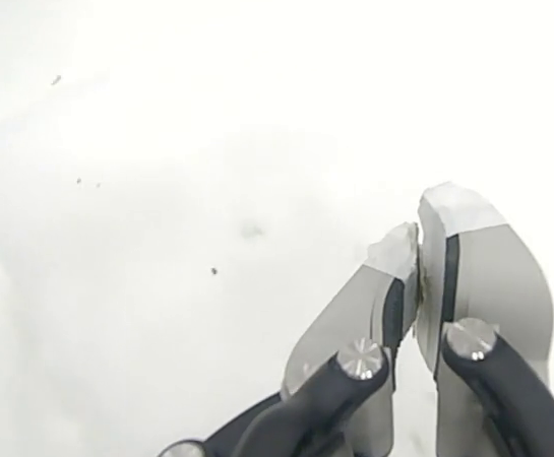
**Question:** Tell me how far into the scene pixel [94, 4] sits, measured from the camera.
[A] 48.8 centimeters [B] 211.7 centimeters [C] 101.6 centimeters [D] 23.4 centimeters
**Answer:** [D] 23.4 centimeters

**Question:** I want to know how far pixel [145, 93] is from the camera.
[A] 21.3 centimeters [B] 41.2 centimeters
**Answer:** [A] 21.3 centimeters

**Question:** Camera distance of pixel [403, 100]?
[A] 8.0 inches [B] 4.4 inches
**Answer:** [A] 8.0 inches

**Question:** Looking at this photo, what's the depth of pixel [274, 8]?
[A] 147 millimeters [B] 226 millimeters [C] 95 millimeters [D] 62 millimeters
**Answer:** [B] 226 millimeters

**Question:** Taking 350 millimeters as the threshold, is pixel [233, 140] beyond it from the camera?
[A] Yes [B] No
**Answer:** [B] No

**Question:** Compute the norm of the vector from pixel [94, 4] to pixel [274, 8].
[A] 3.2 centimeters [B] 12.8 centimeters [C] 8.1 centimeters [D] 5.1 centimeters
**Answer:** [C] 8.1 centimeters

